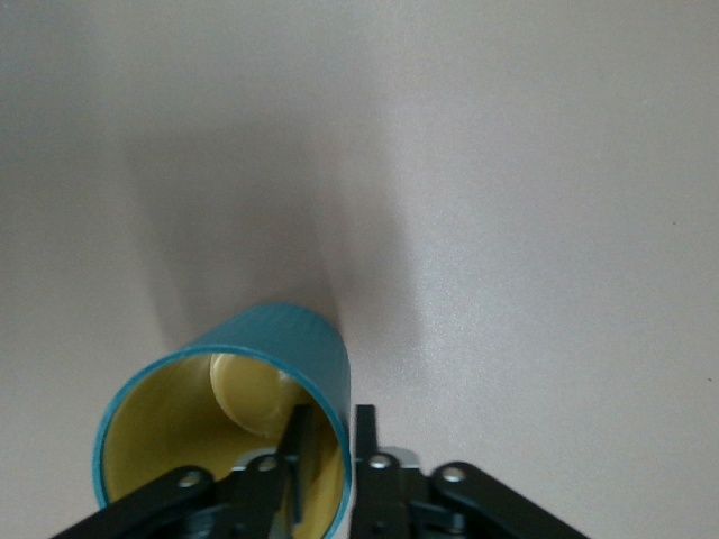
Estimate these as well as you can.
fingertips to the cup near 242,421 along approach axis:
1.8 in
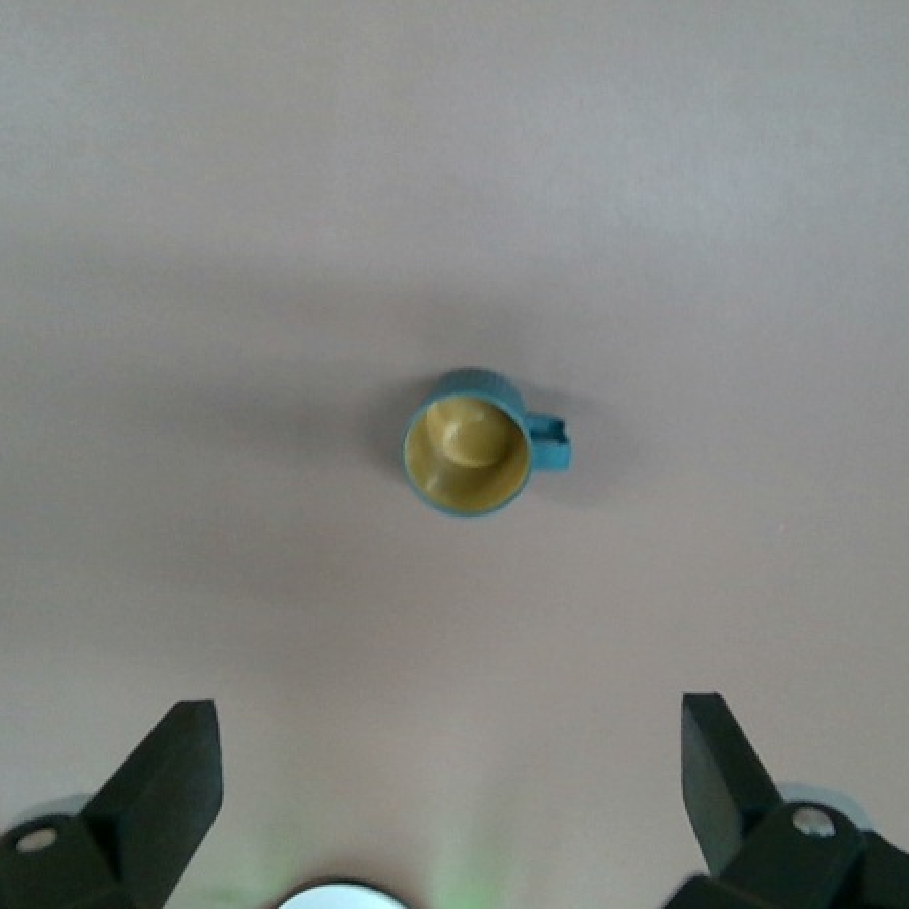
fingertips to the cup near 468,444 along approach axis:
15.9 in
